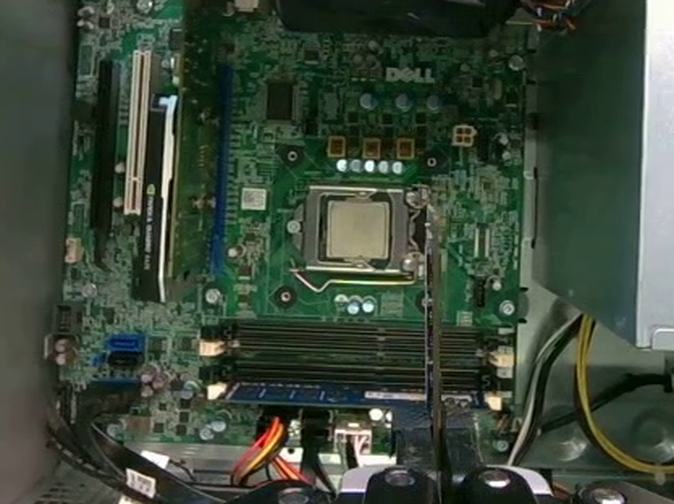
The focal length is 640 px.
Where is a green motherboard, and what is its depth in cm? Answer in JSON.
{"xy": [249, 202], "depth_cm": 34.3}
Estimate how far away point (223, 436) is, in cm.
33.7
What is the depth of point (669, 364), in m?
0.35
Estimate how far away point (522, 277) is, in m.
0.35
